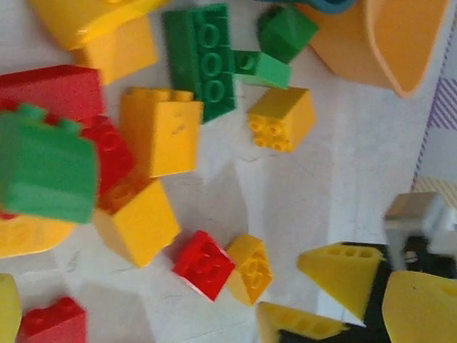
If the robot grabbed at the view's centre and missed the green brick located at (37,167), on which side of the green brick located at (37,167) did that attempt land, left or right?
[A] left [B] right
[B]

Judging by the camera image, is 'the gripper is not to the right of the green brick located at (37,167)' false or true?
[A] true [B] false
[B]

